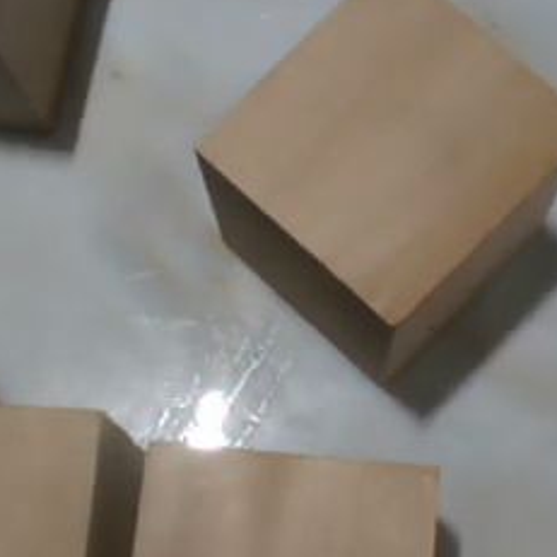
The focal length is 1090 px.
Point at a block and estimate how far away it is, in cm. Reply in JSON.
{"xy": [387, 160], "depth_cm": 22.2}
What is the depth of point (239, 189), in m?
0.223
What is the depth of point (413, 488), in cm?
20.9
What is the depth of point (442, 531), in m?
0.266
